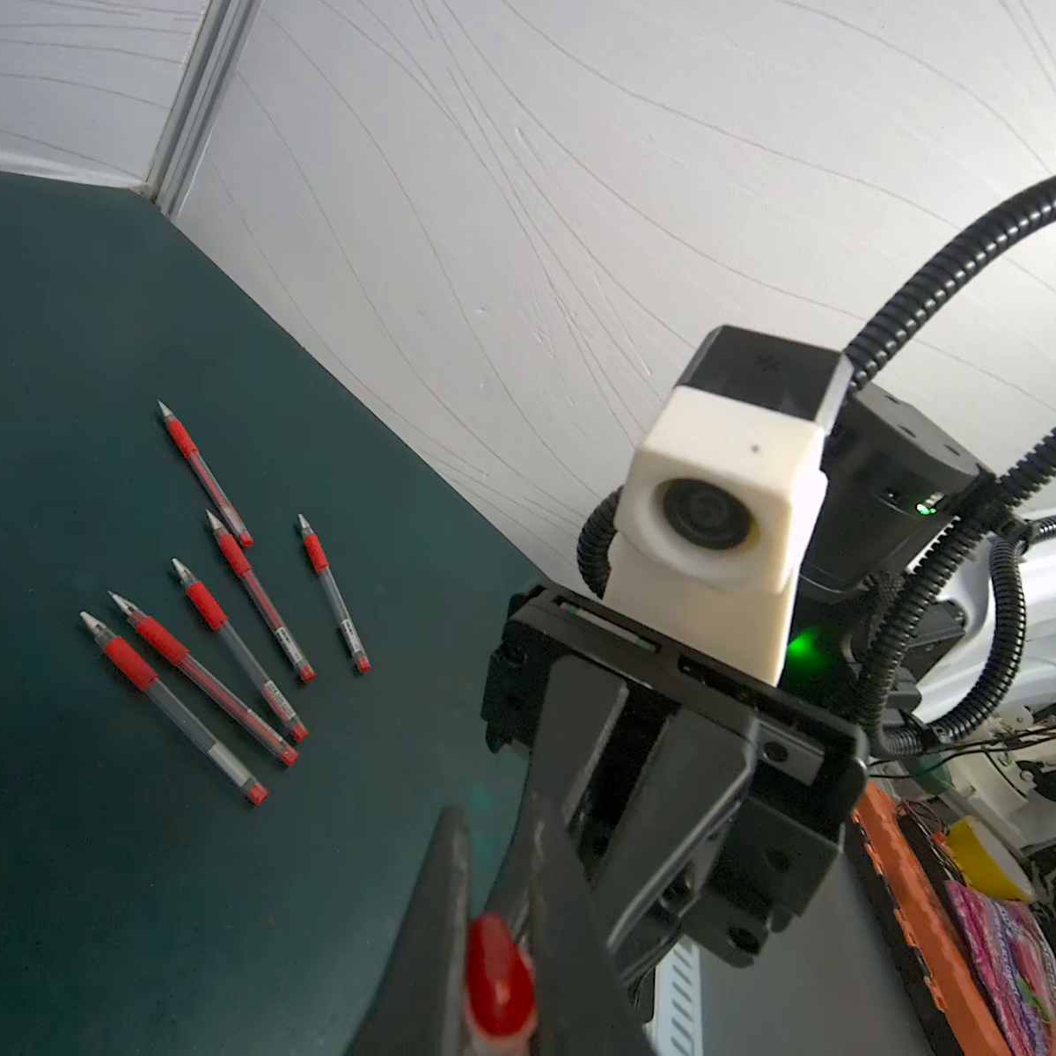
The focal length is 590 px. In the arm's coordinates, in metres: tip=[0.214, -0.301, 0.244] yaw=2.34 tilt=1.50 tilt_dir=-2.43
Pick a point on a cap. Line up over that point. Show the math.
Cap: pixel (501, 979)
Spot straight below the gripper: below the picture
Gap right in the picture ~ -0.005 m
Gap up in the picture ~ -0.021 m, ignoring height (the point only appears above the landing spot because of the viewpoint)
Picture right, in the arm's axes = (cos(yaw), sin(yaw)) = (cos(2.34), sin(2.34)) = (-0.696, 0.718)
Picture up, in the arm's axes = (-sin(yaw), cos(yaw)) = (-0.718, -0.696)
Move = gap right * picture right + gap up * picture up = -0.005 * (-0.696, 0.718) + (-0.021) * (-0.718, -0.696) = (0.019, 0.011) m
New position = tip + move = (0.214, -0.301) + (0.019, 0.011) = (0.233, -0.290) m
Length of the move = sqrt(0.019**2 + 0.011**2) = 0.022 m
Lined up before moving (within 0.02 m)? 0.022 >= 0.02, so no
